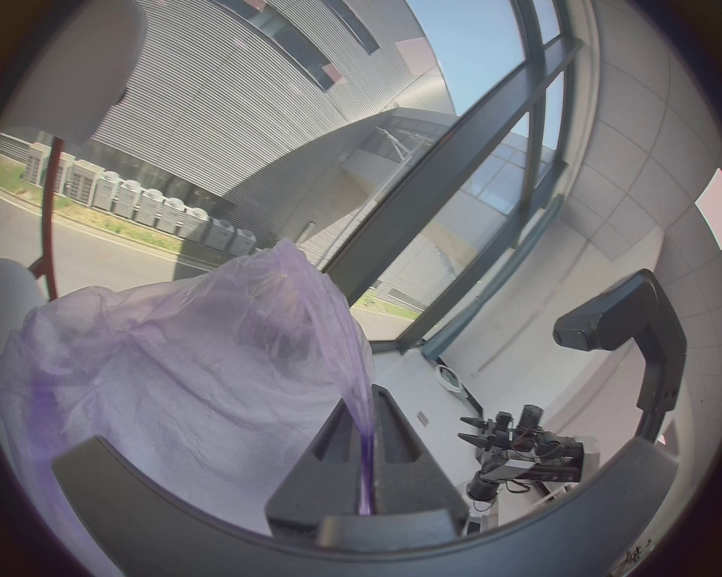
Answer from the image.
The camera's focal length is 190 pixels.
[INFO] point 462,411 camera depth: 191.4 centimetres.
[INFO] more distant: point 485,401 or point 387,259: Point 485,401.
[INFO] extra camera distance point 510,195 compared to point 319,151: 81.8 centimetres.
